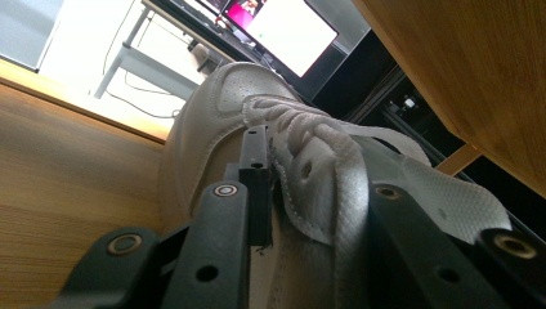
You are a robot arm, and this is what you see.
Tell me how far into the scene pixel column 141, row 65 sits, measured from the camera. In metres, please. Format: JSON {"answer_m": 1.534}
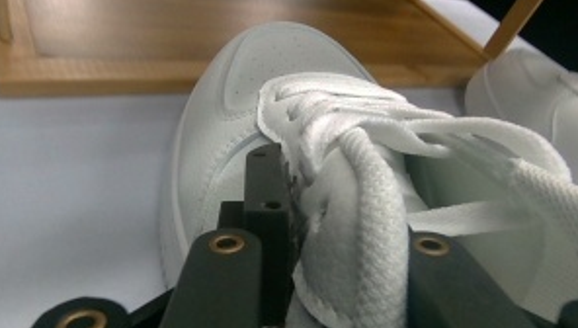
Tell me how far into the scene pixel column 360, row 291 sits, measured from the camera. In metres, please. Format: JSON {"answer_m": 0.075}
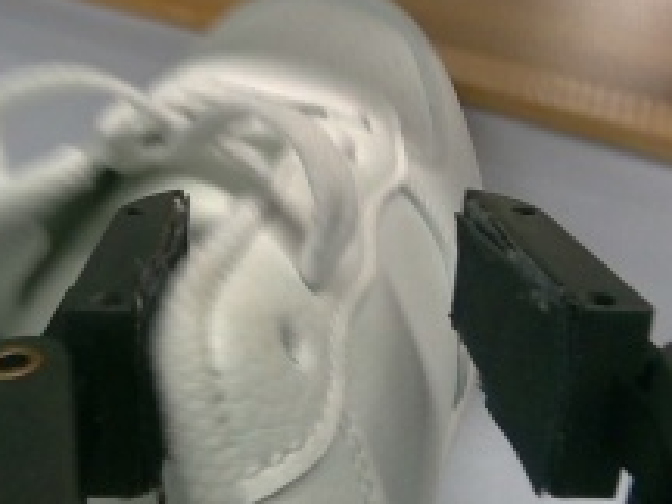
Tell me how far into the scene pixel column 542, row 157 sits, measured from the camera. In metres, please. Format: JSON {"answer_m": 0.244}
